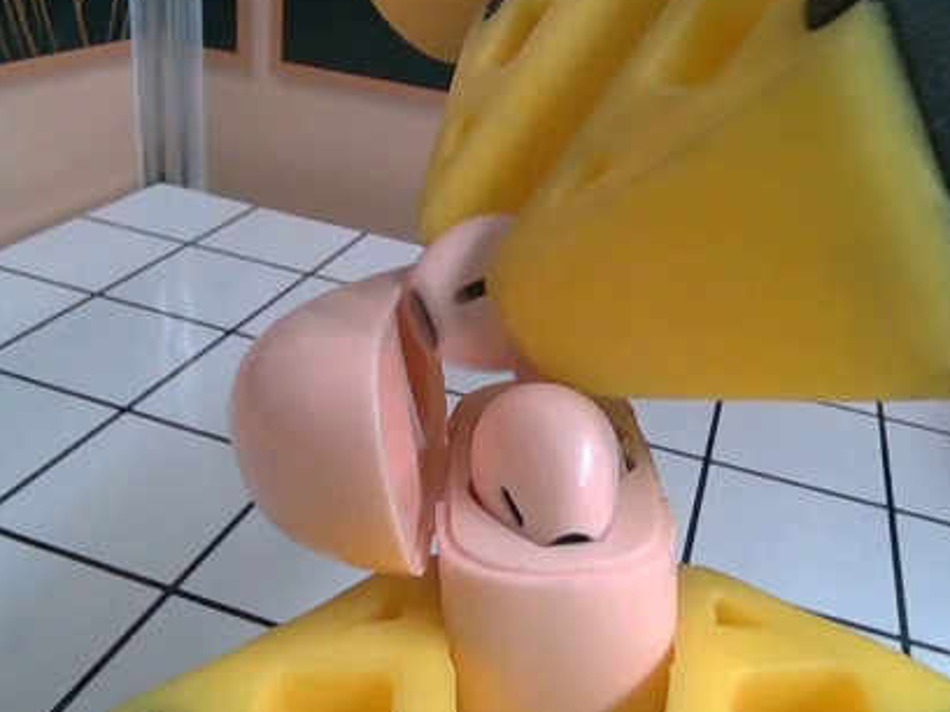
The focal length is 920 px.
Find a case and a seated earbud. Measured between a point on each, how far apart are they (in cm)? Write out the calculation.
Case: pixel (548, 620), depth ~ 7.0 cm
Seated earbud: pixel (543, 468), depth ~ 7.3 cm
Gap across the image ~ 1.1 cm
Depth gap = 7.3 - 7.0 = 0.3 cm
Total distance = sqrt(gap across the image**2 + depth gap**2) = sqrt(1.1**2 + 0.3**2) = 1.1 cm
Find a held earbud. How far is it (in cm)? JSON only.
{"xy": [462, 289], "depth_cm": 8.5}
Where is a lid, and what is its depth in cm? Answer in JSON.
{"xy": [324, 443], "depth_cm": 7.1}
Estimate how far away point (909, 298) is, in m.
0.069
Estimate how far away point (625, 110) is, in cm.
7.7
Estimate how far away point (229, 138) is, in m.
0.832
